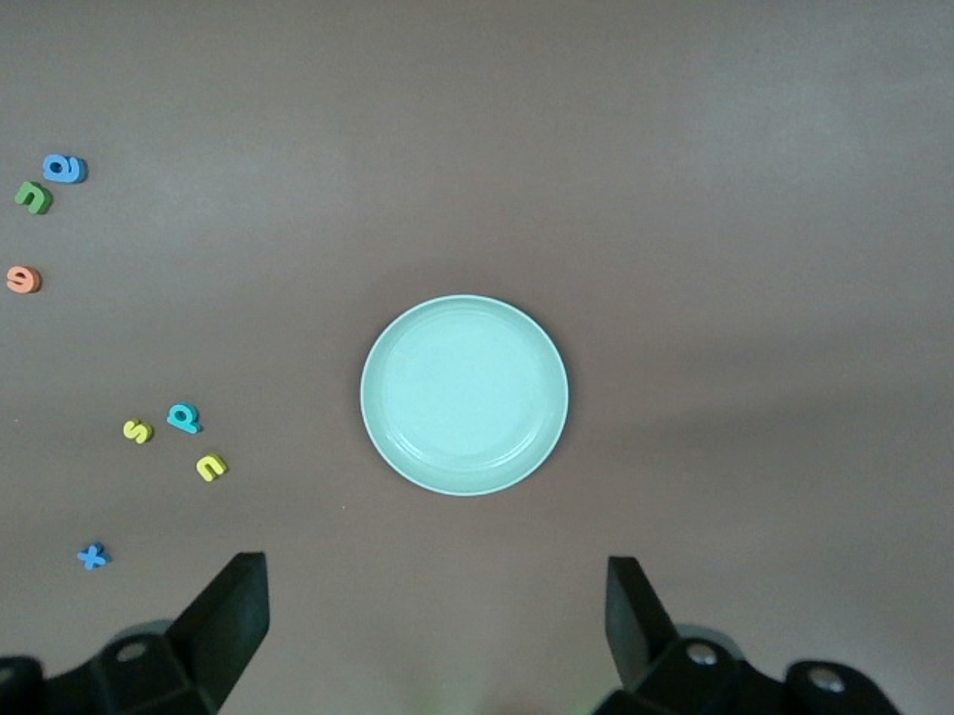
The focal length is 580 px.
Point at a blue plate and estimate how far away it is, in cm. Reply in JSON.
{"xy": [465, 391], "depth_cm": 56.9}
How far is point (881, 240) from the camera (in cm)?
53.5
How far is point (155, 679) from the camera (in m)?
0.10
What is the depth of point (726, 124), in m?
0.52
